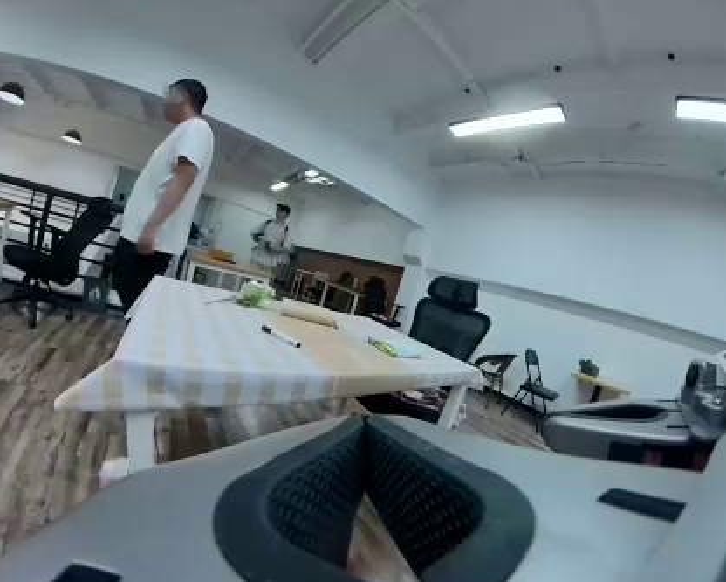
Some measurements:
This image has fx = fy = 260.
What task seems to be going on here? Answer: The gripper is facing a table with a few items on it, but no clear task is under way yet.
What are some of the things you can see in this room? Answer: There is a table with a cloth, a marker and flowers on it, along with office chairs, two people and ceiling lights.
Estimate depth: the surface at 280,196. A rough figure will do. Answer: 615 centimetres
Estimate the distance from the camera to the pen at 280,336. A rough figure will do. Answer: 76 centimetres
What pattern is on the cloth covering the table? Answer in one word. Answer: Striped
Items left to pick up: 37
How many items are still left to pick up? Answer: 37 items
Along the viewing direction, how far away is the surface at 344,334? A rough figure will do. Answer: 106 centimetres
